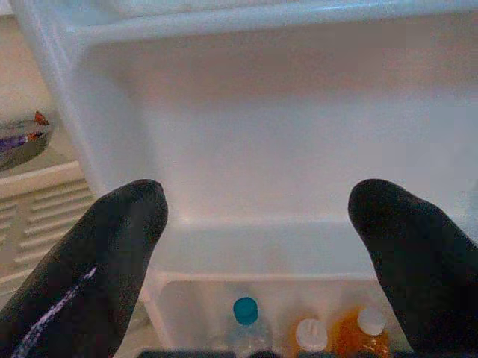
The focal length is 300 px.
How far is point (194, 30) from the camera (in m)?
0.147
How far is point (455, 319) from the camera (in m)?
0.061
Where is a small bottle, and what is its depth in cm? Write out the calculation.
Position in the image: (251, 337)
Edge pixels: (231, 331), (264, 321)
Apparent size = √((264 - 231)² + (331 - 321)²) = 34 px
Real size ≈ 4.4 cm
Depth = focal length · real size / apparent size = 300 · 4.4 / 34 = 38.8 cm
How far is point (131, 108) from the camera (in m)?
0.211
